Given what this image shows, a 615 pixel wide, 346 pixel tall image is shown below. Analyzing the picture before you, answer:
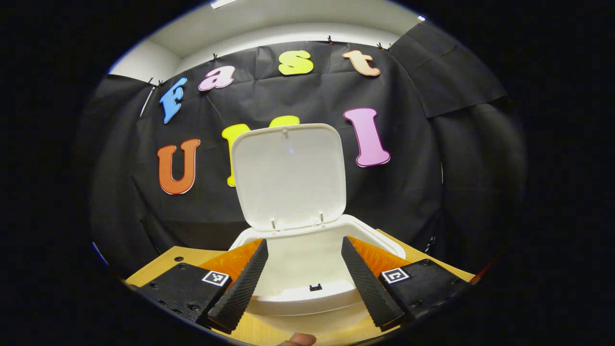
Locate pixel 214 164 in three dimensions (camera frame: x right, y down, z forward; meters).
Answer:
(-0.397, -0.060, 0.581)

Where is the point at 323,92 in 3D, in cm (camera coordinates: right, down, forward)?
(9.0, -47.4, 65.1)

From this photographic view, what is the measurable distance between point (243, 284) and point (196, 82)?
1.06m

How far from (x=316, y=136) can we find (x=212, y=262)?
235 millimetres

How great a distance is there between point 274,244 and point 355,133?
0.58 meters

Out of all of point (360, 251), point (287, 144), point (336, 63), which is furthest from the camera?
point (336, 63)

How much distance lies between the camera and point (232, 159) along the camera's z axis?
9.08 inches

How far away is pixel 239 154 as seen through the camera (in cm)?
23.2

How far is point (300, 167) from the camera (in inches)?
9.76

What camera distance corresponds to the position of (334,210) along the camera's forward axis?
0.874ft

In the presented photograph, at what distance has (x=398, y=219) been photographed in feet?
1.97

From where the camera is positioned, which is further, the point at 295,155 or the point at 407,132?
the point at 407,132

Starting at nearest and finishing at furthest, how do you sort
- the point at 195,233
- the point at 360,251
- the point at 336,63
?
the point at 360,251 < the point at 195,233 < the point at 336,63

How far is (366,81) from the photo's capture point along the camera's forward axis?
0.64 m

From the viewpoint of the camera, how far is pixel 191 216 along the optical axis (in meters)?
0.53

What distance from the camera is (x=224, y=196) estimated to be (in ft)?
1.88

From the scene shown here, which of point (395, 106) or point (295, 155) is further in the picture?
point (395, 106)

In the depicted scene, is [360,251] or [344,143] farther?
[344,143]

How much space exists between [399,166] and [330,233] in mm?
566

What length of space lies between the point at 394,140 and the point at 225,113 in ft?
2.68

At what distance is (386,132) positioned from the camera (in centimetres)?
61.7

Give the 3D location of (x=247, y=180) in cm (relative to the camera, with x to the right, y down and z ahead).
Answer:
(-9.5, 0.7, 24.0)

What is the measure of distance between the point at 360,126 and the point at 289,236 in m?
0.59
